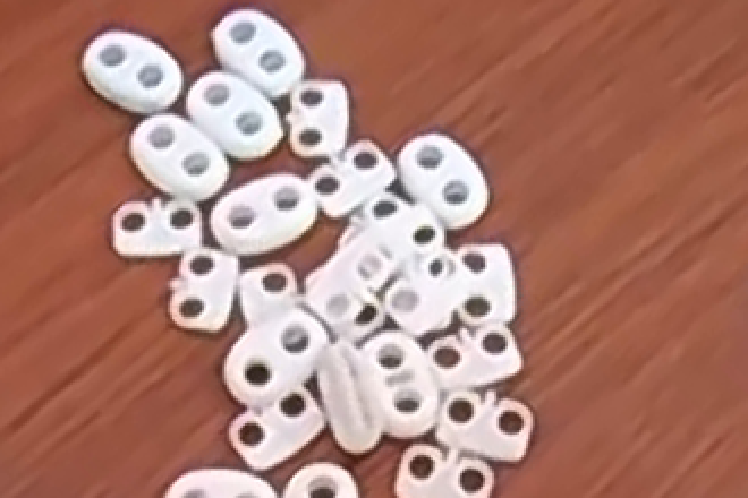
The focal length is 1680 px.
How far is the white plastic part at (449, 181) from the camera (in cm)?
35.6
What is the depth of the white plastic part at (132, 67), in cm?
36.5
